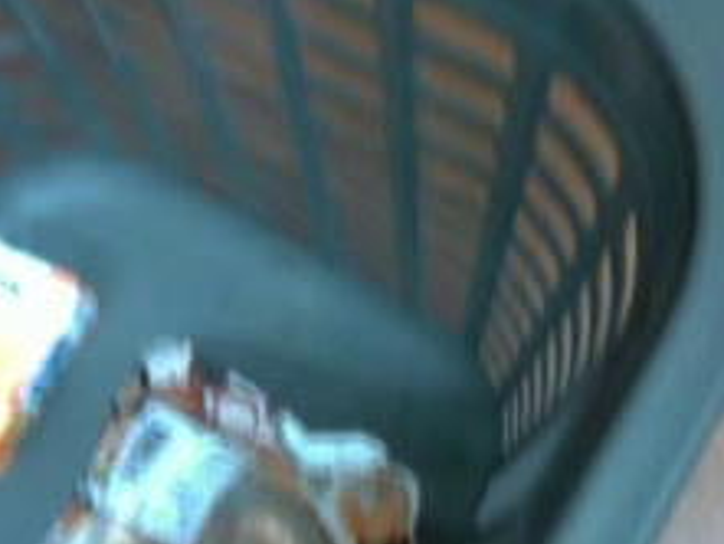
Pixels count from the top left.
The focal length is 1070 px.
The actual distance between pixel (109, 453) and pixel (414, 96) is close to 200 mm.
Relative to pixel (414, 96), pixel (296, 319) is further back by 168 mm.
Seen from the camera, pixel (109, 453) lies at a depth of 410 mm.
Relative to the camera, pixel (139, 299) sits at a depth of 456 mm.
